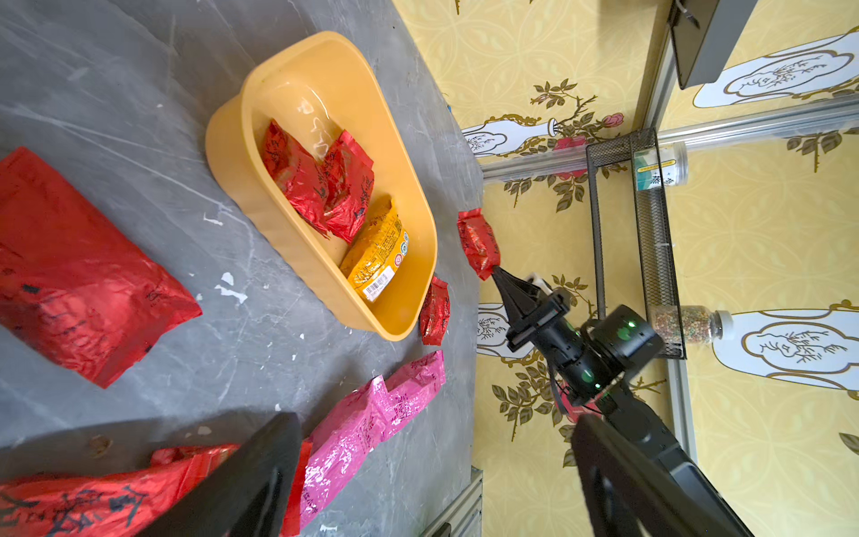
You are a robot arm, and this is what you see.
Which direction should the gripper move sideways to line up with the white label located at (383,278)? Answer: left
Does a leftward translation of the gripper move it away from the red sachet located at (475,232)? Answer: yep
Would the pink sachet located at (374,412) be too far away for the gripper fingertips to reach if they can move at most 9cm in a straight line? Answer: yep
